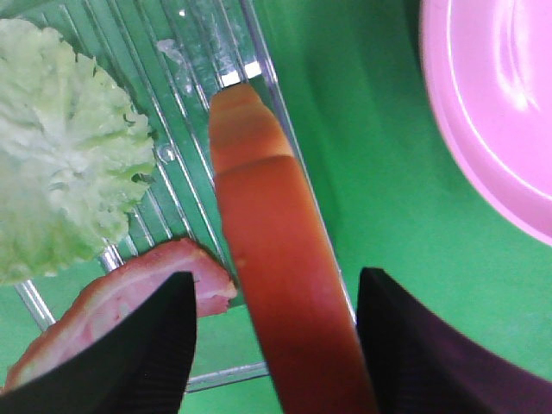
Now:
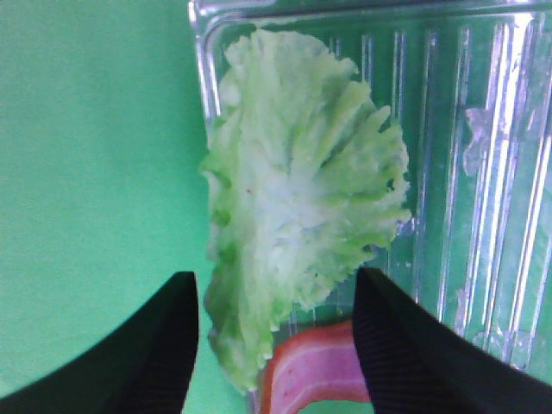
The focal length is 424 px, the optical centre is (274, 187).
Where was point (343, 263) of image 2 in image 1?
[127, 195]
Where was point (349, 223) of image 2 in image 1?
[113, 160]
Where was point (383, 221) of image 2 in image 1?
[137, 152]
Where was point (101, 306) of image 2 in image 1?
out of view
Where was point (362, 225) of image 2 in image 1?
[125, 159]
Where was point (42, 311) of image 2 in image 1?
out of view
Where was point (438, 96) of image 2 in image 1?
[133, 38]
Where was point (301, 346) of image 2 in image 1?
[123, 274]
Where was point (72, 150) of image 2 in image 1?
out of view
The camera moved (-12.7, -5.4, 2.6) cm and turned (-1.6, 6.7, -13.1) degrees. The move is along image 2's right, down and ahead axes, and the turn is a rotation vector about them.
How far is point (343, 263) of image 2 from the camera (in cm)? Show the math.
Match in image 1: (127, 195)
Lens distortion: small
With the camera's turn undone = (127, 195) rotated by (1.6, -6.7, 13.1) degrees = (73, 142)
Parallax in x = 73 - 343 = -270 px
Pixels from centre = 73 - 274 = -201 px
Depth = (focal length * move right - pixels from centre * move ahead) / parallax = (424 * (-12.7) - (-201) * 2.6) / (-270) = (-5384.8 - (-522.6)) / (-270) = -4862.2 / (-270) = 18.0 cm
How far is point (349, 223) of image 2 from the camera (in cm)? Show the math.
Match in image 1: (113, 160)
Lens distortion: small
With the camera's turn undone = (113, 160) rotated by (1.6, -6.7, 13.1) degrees = (66, 103)
Parallax in x = 66 - 349 = -283 px
Pixels from centre = 66 - 274 = -208 px
Depth = (focal length * move right - pixels from centre * move ahead) / parallax = (424 * (-12.7) - (-208) * 2.6) / (-283) = (-5384.8 - (-540.8)) / (-283) = -4844 / (-283) = 17.1 cm
